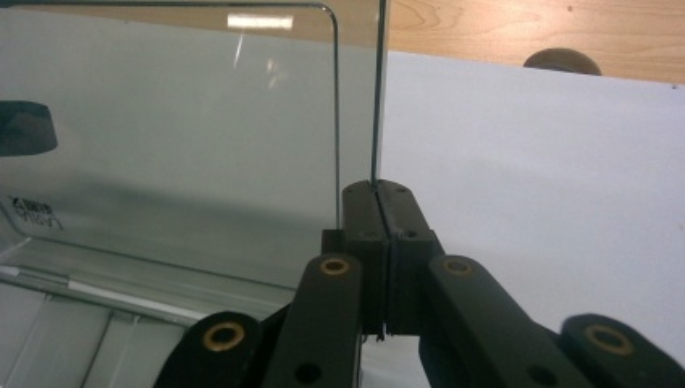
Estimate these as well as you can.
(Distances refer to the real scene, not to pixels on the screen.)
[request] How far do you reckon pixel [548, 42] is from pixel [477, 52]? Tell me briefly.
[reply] About 0.050 meters, straight-line.
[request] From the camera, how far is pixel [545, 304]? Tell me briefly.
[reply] Approximately 0.170 meters.
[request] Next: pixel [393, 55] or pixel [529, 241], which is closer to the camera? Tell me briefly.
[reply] Pixel [529, 241] is closer to the camera.
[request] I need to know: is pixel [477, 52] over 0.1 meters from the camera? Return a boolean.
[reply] true
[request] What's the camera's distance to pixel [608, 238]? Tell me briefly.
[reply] Depth: 0.178 meters.
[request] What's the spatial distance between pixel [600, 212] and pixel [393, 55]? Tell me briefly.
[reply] They're about 0.157 meters apart.
